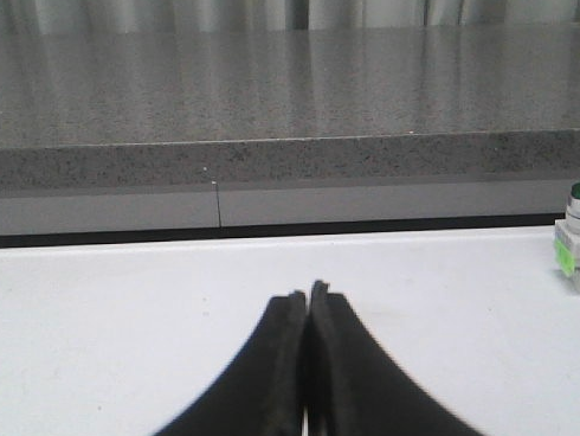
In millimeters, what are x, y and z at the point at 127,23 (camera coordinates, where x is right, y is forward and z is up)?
(-301, 1076, 360)

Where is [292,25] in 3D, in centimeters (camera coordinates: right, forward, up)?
(0.6, 108.1, 36.2)

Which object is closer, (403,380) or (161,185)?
(403,380)

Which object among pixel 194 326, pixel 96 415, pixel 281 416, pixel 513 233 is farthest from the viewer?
pixel 513 233

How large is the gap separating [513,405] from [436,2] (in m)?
0.883

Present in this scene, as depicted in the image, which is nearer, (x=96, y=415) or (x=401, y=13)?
(x=96, y=415)

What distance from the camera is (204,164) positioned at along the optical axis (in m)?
0.508

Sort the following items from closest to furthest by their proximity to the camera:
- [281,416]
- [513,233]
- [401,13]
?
[281,416]
[513,233]
[401,13]

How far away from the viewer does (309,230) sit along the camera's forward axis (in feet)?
1.818

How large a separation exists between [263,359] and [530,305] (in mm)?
390

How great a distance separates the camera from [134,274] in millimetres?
495

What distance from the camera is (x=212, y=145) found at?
0.498 meters

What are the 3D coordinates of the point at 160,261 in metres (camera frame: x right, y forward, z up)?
(-0.113, 0.511, -0.037)

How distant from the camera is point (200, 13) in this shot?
1.075 metres

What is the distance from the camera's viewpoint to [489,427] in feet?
1.093

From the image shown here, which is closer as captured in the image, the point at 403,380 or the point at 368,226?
the point at 403,380

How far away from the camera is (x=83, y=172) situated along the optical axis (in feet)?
1.671

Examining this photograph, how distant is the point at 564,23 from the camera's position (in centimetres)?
103.8

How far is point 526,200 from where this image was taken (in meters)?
0.537

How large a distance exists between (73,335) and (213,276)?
4.55 inches

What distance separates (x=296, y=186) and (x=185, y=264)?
120 millimetres

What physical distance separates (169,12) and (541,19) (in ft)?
2.374

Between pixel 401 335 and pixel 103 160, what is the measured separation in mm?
289
